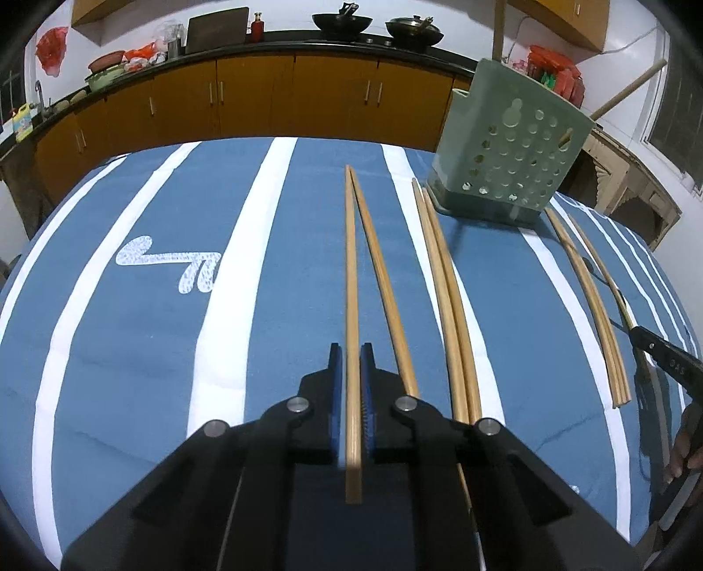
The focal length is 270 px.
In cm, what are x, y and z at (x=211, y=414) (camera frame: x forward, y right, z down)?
(10.4, -6.5, 6.0)

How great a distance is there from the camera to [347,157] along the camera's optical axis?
275 millimetres

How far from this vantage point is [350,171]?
0.253 m

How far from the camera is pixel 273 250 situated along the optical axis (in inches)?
6.82

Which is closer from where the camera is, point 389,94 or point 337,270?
point 337,270

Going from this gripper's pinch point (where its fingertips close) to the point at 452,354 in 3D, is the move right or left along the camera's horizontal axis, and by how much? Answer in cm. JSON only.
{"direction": "right", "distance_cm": 5.5}

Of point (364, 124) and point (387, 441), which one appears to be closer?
point (387, 441)

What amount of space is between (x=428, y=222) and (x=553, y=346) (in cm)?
14.0

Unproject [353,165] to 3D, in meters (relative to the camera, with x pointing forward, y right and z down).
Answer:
(0.264, 0.002, -0.128)

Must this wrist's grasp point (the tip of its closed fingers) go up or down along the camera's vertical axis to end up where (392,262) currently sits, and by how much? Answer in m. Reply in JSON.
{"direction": "up", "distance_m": 0.051}

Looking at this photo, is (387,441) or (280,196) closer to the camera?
(387,441)

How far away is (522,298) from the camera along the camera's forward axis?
0.578ft

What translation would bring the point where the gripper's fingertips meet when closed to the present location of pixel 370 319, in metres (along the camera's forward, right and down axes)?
(0.019, 0.011, -0.017)

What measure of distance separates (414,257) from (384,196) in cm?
7.8

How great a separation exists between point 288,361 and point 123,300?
122 mm

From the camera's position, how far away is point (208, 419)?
102 mm

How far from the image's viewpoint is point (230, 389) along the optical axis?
4.45 inches

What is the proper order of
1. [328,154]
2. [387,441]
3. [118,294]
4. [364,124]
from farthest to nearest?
1. [364,124]
2. [328,154]
3. [118,294]
4. [387,441]

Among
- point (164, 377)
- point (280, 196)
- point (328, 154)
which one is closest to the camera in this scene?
point (164, 377)

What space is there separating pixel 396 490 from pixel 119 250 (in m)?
0.244

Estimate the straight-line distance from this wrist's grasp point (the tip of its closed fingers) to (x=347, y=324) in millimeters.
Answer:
20

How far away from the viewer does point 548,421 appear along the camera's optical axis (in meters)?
0.115

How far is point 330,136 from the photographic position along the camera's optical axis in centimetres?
122.8

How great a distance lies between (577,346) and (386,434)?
0.186 meters

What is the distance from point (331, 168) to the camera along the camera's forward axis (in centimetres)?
25.3

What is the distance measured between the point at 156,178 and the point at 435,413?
0.322 meters

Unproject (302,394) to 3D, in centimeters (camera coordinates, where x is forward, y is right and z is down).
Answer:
(8.6, -1.7, 3.7)
